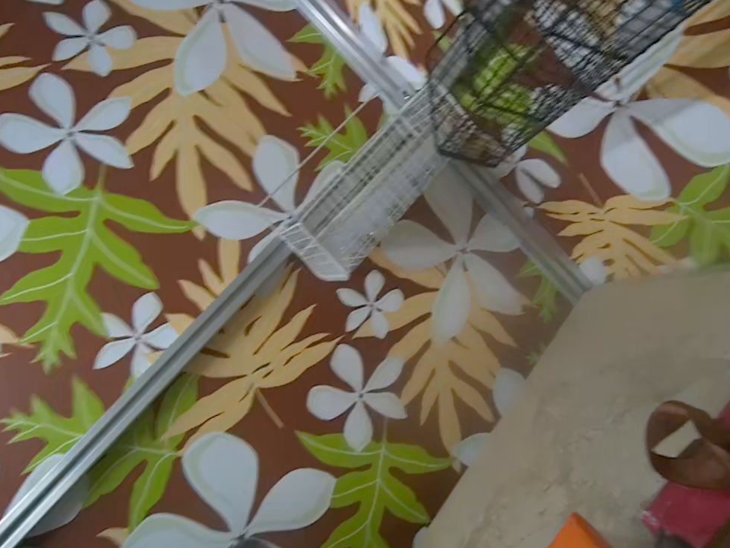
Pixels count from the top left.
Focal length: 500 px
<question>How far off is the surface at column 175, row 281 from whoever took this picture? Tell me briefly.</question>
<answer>Close to 0.740 m.</answer>
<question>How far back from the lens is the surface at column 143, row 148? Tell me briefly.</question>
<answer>Maybe 0.751 m.</answer>
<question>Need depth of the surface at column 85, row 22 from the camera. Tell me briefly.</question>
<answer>Roughly 0.755 m.</answer>
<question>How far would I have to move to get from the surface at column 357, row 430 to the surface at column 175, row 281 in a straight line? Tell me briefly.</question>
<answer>Straight line: 0.319 m.</answer>
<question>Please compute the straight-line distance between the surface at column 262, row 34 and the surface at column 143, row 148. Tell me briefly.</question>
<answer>Just about 0.233 m.</answer>
